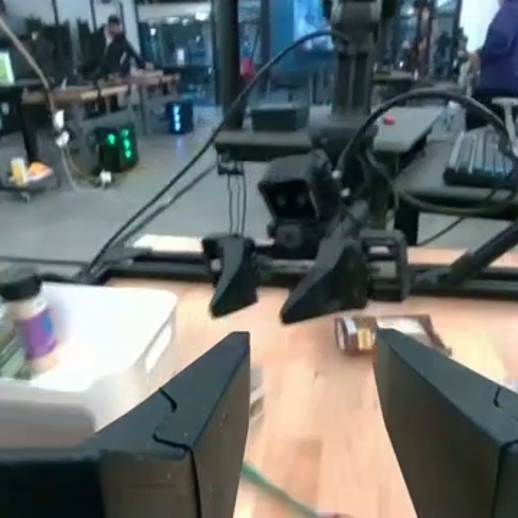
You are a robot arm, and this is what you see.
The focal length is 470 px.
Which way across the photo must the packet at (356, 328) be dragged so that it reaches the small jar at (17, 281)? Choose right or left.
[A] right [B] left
B
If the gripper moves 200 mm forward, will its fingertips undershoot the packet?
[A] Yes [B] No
A
